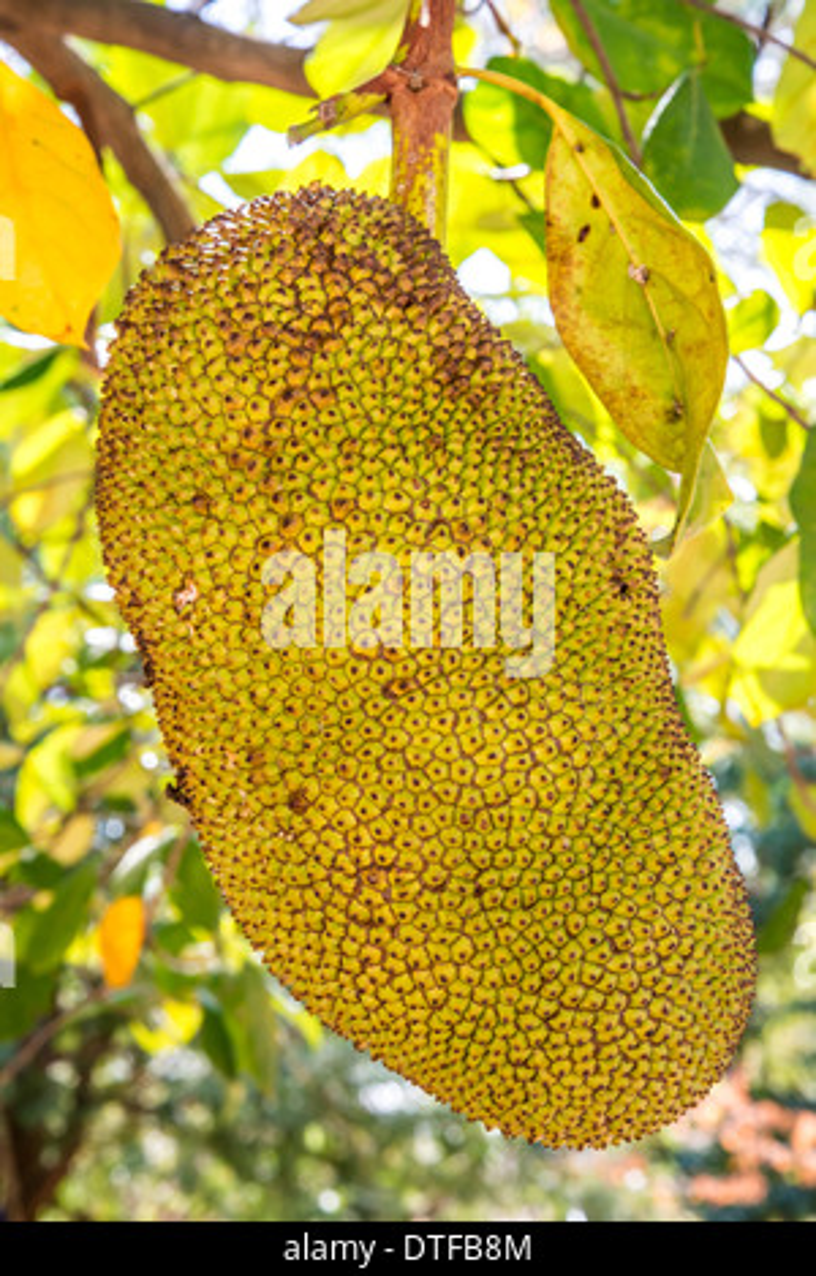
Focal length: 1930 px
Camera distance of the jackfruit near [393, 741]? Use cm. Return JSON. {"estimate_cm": 68.0}
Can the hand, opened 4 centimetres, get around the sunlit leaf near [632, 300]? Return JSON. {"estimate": false}
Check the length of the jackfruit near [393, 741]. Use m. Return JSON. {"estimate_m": 0.361}
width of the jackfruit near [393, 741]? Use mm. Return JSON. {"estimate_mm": 188}
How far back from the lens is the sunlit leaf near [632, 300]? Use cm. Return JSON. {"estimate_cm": 74.8}
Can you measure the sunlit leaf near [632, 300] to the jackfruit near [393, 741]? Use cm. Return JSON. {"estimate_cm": 20.3}
